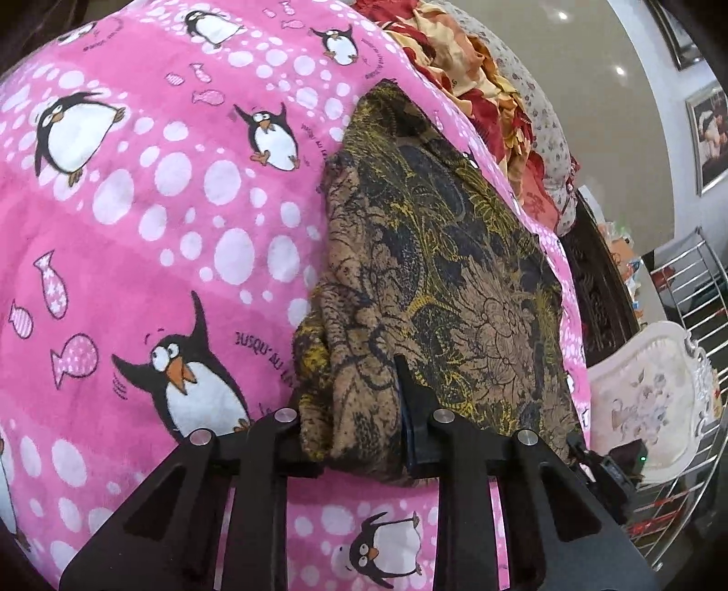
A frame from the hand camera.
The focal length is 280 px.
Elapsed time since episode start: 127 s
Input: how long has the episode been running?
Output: 127 s
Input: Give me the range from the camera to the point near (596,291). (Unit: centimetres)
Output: 96.8 cm
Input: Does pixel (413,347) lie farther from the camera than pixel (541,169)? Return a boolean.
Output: false
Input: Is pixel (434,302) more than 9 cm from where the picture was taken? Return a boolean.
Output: true
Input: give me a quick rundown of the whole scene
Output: A black two-jaw gripper is over a dark cloth with a brown and yellow floral pattern, which lies on pink fabric printed with penguins, fish and white spots. Behind it are a bunched red and yellow cloth, a pale chair back with a floral design and a metal rack. Framed pictures hang on the wall at the upper right.
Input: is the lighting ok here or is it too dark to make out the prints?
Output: Lighting is fine, the prints are easy to make out.
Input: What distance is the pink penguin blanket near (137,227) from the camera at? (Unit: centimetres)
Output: 7.7 cm
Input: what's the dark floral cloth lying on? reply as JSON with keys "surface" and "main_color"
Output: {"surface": "penguin-print fabric", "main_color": "pink"}
